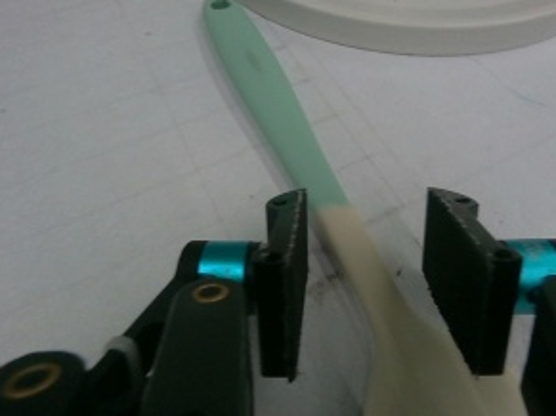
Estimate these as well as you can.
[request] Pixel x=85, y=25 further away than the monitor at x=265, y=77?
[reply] I can't spot any monitor.
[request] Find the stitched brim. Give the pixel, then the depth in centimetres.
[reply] I can't see the stitched brim here.
[request] What's the difference between how far the spoon at x=293, y=104 is and how far pixel x=509, y=413 is from the camera?
[reply] about 5.8cm
